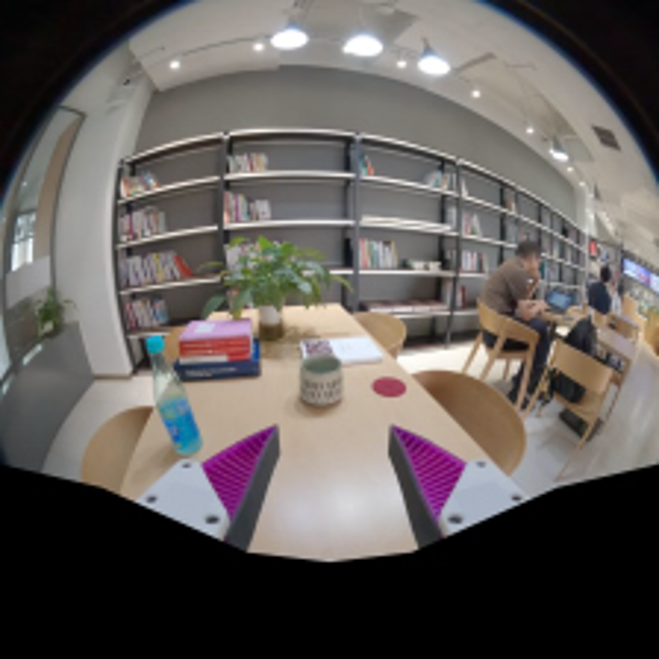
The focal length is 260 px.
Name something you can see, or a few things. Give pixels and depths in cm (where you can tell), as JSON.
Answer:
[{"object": "pale patterned cup", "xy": [322, 378], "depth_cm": 52.9}, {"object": "potted plant", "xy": [275, 280], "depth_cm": 74.2}, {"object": "red coaster", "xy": [389, 383], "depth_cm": 64.5}, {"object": "clear water bottle", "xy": [177, 413]}, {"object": "wooden table", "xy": [310, 457], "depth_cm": 41.8}]

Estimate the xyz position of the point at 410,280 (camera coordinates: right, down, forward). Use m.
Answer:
(0.842, -0.505, 2.602)

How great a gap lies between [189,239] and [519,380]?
2962 mm

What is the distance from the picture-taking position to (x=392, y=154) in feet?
6.746

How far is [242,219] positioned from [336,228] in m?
0.863

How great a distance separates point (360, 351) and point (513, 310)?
4.407ft

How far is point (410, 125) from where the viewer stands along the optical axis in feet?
6.489

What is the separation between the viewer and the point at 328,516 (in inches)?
11.88

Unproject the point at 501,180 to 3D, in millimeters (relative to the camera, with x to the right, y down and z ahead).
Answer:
(1992, -1723, 2092)

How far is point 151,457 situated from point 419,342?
8.976ft

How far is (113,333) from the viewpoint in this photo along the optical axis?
168.9 centimetres

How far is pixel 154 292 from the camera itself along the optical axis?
80.32 inches

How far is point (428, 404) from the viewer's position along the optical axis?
55.9cm

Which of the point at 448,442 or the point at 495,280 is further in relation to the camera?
the point at 495,280

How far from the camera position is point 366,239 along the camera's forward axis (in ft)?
7.605

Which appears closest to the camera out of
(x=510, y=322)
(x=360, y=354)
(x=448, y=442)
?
(x=448, y=442)

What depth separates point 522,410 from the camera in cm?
155.7

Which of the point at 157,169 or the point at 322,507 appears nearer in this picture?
the point at 322,507
